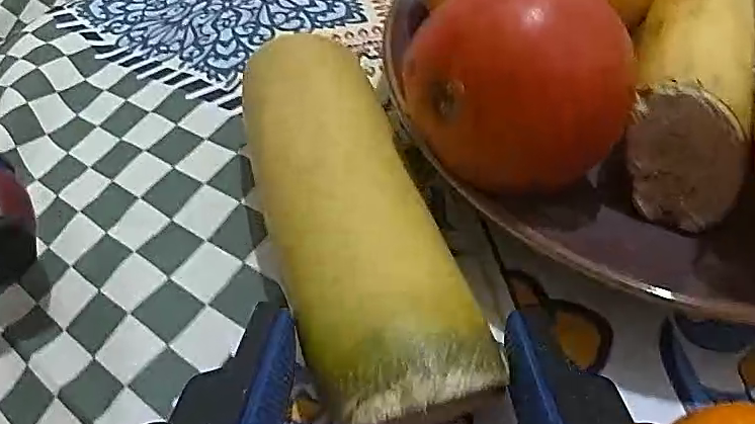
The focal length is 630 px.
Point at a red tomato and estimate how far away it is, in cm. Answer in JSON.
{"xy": [518, 73], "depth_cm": 11.3}
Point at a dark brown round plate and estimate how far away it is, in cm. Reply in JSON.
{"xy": [726, 274], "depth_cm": 12.0}
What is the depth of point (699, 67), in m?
0.127
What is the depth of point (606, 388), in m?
0.091
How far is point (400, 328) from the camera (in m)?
0.106
